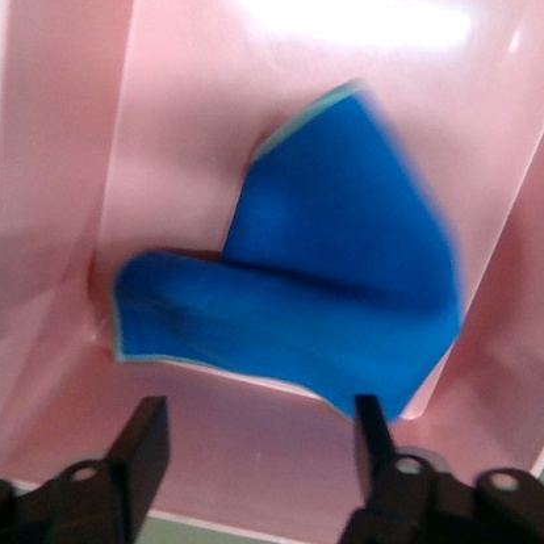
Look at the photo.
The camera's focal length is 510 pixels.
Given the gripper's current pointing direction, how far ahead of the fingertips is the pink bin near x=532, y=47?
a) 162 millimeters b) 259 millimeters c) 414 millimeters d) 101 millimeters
d
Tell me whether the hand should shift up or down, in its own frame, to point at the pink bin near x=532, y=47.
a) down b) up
b
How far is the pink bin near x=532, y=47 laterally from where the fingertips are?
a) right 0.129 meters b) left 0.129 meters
a
